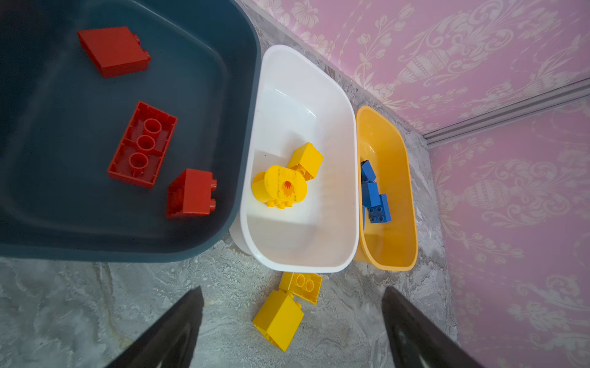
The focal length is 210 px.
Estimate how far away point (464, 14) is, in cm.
35.8
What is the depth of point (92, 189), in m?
0.166
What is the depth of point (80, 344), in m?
0.149
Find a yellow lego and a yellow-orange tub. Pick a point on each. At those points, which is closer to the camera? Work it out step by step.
Yellow lego: pixel (277, 320), depth: about 21.0 cm
Yellow-orange tub: pixel (388, 242), depth: about 38.9 cm
Depths: 21.0 < 38.9
Closer: yellow lego
